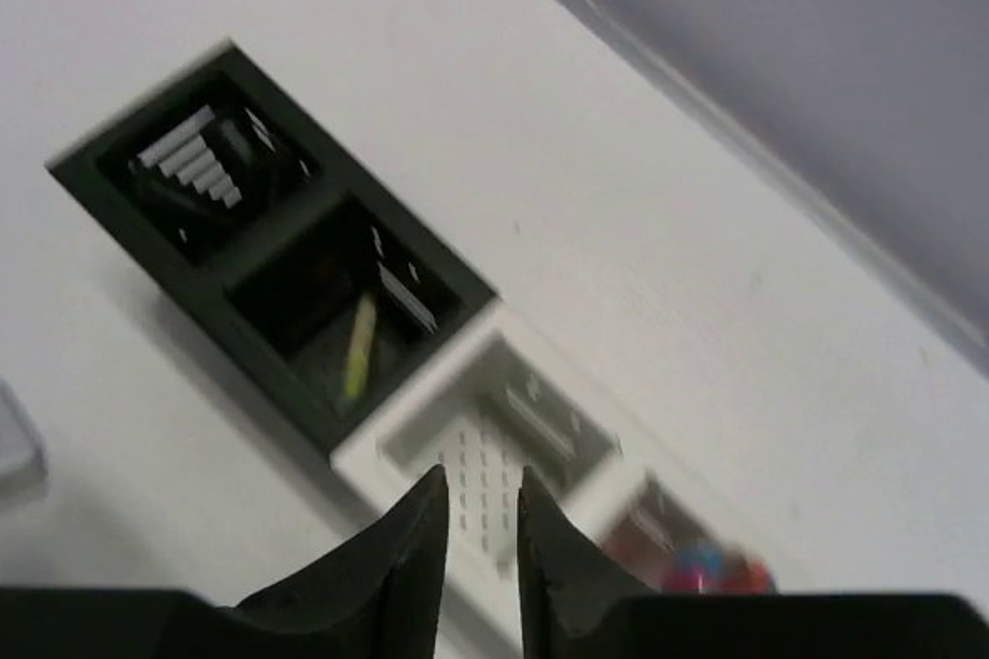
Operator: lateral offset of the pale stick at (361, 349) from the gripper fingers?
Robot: 8.0 cm to the left
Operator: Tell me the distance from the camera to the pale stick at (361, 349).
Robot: Approximately 37.5 cm
